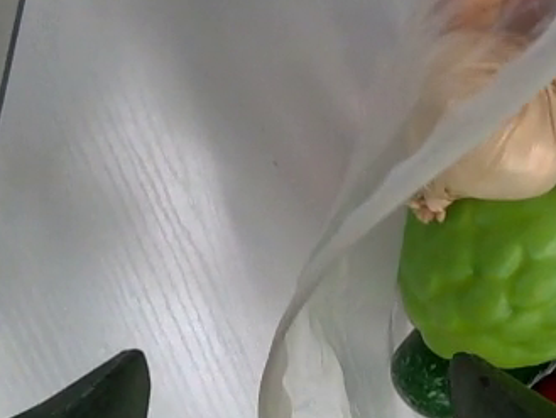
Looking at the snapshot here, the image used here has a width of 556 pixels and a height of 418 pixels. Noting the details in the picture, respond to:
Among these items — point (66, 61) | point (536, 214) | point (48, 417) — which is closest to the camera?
point (48, 417)

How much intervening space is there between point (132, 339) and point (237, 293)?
0.052m

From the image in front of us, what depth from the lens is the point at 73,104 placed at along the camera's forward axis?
27.3 centimetres

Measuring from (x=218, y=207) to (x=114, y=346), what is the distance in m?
0.077

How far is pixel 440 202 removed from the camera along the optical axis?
18.9 cm

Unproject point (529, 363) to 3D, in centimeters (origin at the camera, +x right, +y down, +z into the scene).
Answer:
(8.0, 4.9, 20.2)

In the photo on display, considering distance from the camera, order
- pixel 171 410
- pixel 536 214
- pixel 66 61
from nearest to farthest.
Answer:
pixel 536 214, pixel 66 61, pixel 171 410

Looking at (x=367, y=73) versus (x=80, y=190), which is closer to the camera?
(x=80, y=190)

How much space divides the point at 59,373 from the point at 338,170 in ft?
0.516

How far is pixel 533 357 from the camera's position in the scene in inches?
7.86

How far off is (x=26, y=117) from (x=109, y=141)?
32mm

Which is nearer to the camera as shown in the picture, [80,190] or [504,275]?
[504,275]

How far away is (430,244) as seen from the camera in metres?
0.202

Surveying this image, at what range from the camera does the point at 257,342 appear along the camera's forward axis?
0.316 metres

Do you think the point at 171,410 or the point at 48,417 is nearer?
the point at 48,417

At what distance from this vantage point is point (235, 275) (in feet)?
1.009

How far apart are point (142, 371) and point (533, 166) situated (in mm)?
110

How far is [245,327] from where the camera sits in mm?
313

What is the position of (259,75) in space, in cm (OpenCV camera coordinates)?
(-0.8, -5.8, 30.2)

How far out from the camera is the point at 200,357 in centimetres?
30.5

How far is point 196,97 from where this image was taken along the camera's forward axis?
0.958 feet

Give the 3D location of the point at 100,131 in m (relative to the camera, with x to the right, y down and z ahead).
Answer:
(-0.072, -0.031, 0.278)
